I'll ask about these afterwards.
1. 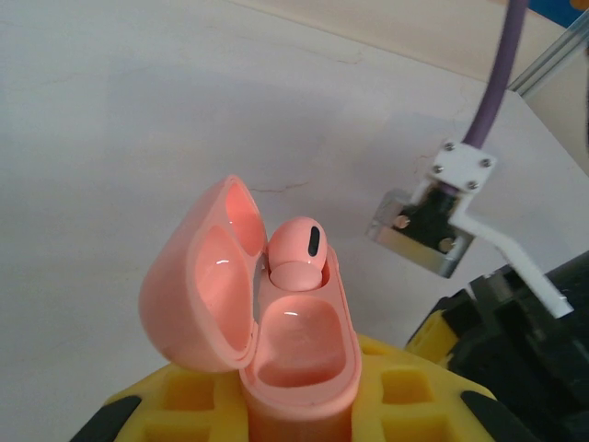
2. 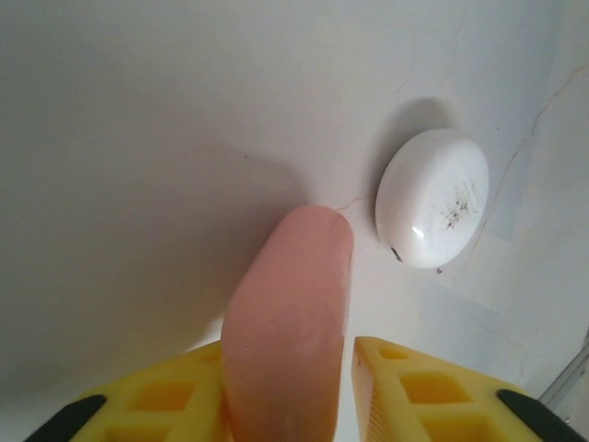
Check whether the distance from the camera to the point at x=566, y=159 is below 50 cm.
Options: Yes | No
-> Yes
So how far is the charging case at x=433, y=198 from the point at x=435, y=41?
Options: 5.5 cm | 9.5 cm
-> 5.5 cm
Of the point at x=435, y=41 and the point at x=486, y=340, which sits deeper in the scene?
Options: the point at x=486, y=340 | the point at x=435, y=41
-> the point at x=486, y=340
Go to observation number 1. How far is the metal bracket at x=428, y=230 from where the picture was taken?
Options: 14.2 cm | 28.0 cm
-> 14.2 cm
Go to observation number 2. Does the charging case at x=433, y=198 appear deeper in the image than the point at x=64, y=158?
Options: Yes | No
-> Yes
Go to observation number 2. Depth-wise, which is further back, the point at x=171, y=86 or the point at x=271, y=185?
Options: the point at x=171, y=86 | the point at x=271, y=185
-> the point at x=271, y=185
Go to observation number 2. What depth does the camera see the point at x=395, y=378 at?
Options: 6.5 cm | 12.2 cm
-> 6.5 cm
